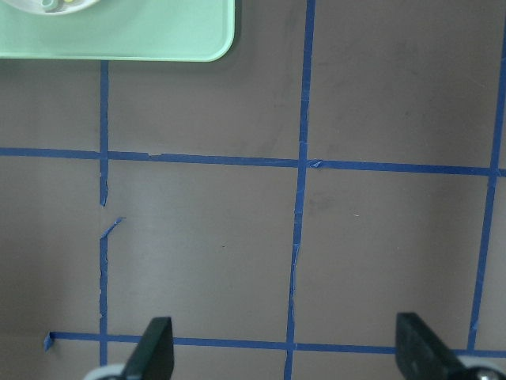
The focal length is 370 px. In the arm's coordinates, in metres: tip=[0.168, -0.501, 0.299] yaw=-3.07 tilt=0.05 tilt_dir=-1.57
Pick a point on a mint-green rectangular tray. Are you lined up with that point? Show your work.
Mint-green rectangular tray: at (116, 29)
Going straight down, the gripper lands at: (265, 225)
Gap right in the image ~ -0.170 m
Gap up in the image ~ 0.238 m
Image right, in the arm's axes = (cos(yaw), sin(yaw)) = (cos(-3.07), sin(-3.07)) = (-0.997, -0.072)
Image up, in the arm's axes = (-sin(yaw), cos(yaw)) = (0.072, -0.997)
Move = gap right * image right + gap up * image up = -0.170 * (-0.997, -0.072) + 0.238 * (0.072, -0.997) = (0.187, -0.225) m
Target = tip + move = (0.168, -0.501) + (0.187, -0.225) = (0.355, -0.726) m
Length of the move = sqrt(0.187**2 + (-0.225)**2) = 0.293 m
Lined up (within 0.02 m)? 0.293 >= 0.02, so no
